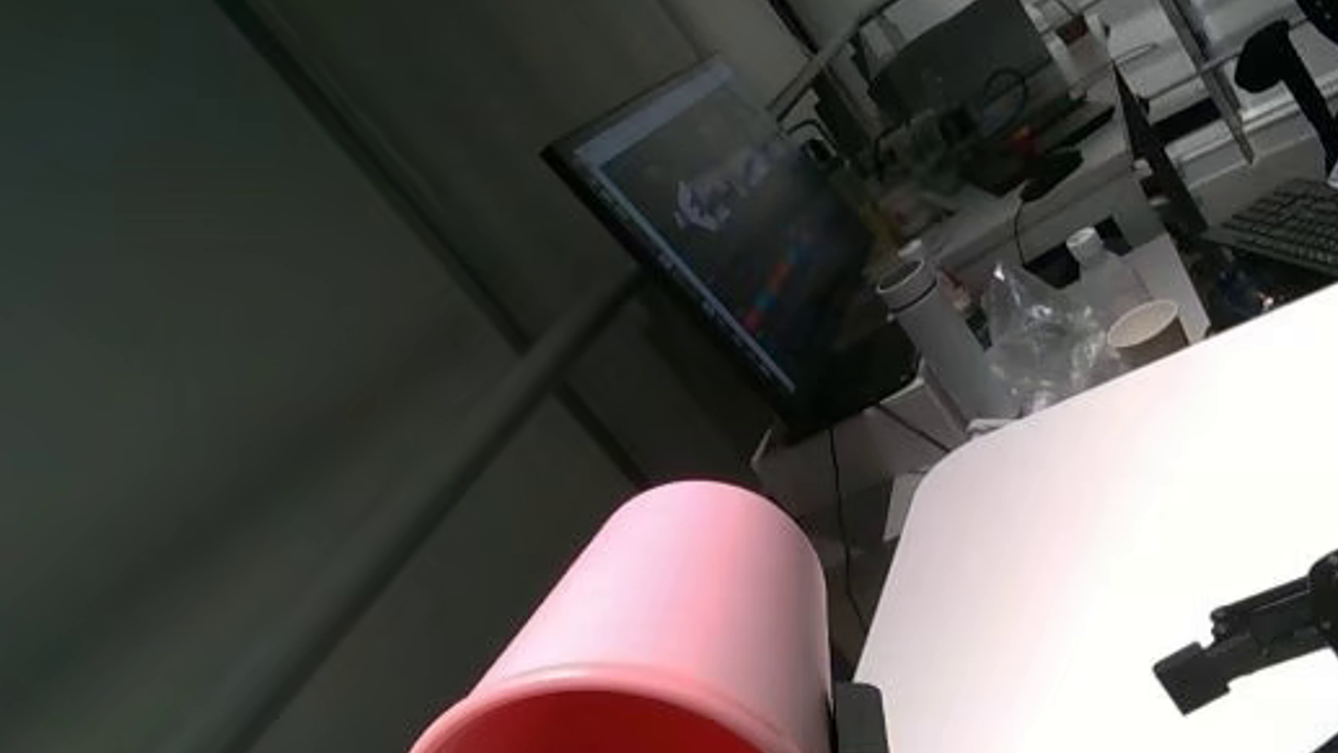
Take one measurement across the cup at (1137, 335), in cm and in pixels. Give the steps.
Physical span ≈ 6.7 cm
Opposite edges: (1110, 346), (1178, 321)
Span in pixels = sqrt((1178 - 1110)^2 + (346 - 321)^2) = 72 px
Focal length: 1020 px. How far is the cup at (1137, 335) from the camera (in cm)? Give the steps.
Depth = focal length * physical span / span in pixels = 1020 * 6.7 / 72 = 94.9 cm
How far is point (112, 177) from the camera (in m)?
0.996
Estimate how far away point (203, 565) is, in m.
0.903
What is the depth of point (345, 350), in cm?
115.1
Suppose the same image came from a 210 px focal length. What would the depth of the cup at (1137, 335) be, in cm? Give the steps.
Depth = focal length * physical span / span in pixels = 210 * 6.7 / 72 = 19.5 cm
